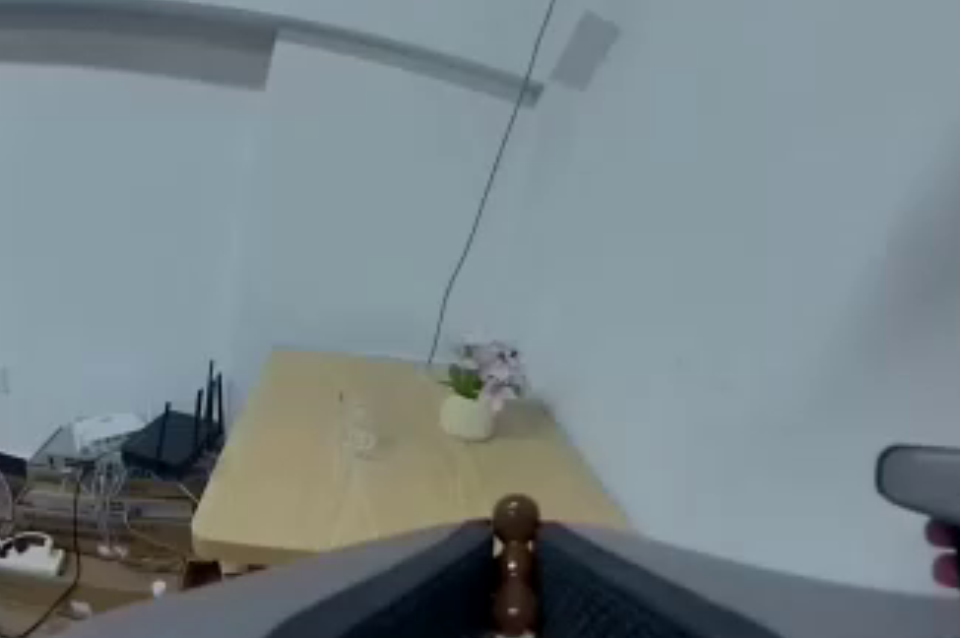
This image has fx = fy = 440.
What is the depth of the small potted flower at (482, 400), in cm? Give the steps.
True size ≈ 17.7 cm
Endpoints: (478, 442), (488, 345)
Size in pixels = √((488 - 478)² + (442 - 345)²) = 98 px
Distance = focal length × true size / size in pixels = 440 × 17.7 / 98 = 79.5 cm
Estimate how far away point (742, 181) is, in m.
0.58
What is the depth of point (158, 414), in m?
1.09
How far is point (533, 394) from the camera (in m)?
1.07
